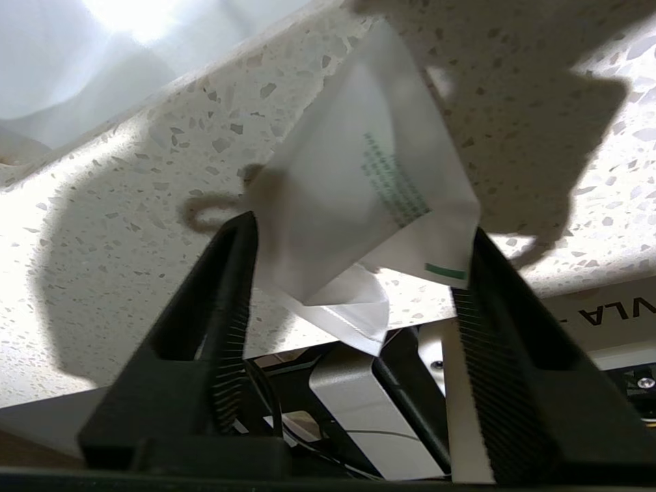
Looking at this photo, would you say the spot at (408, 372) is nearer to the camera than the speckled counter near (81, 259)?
no

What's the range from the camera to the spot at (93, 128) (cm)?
~12.8 cm

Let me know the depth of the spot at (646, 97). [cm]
~10.8 cm

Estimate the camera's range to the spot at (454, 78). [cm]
~10.7 cm

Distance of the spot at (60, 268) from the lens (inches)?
~6.8 in

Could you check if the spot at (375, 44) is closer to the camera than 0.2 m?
yes

